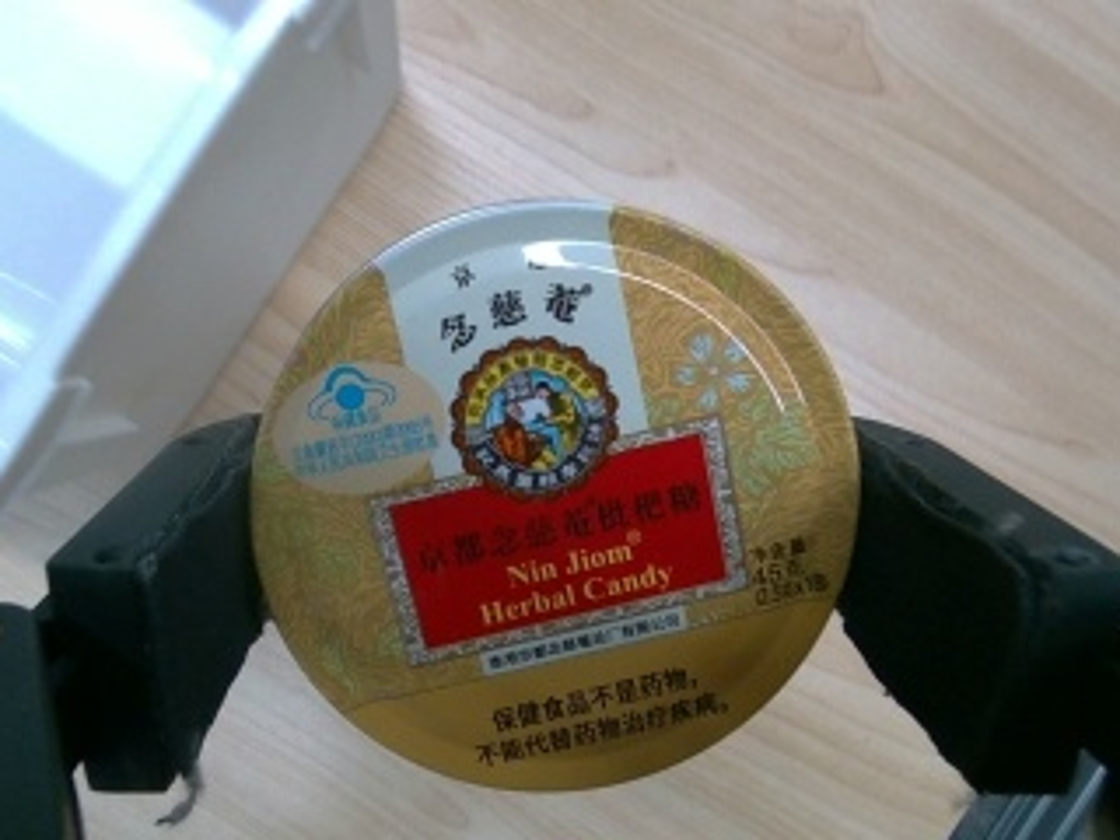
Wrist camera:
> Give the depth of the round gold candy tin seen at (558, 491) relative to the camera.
In this image, the depth of the round gold candy tin seen at (558, 491) is roughly 7.4 cm.
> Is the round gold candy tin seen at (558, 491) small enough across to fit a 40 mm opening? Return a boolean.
False
